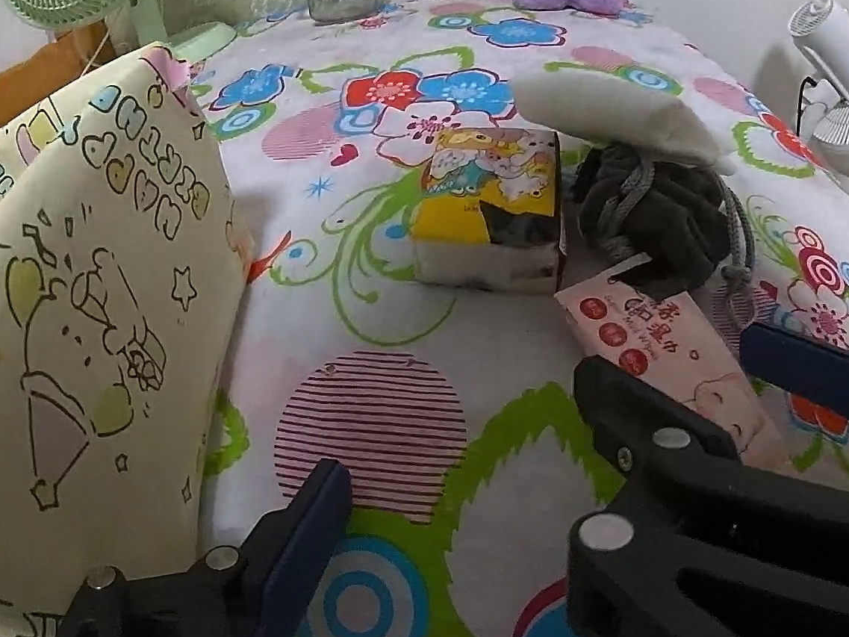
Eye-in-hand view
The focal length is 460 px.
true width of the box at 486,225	4.8 cm
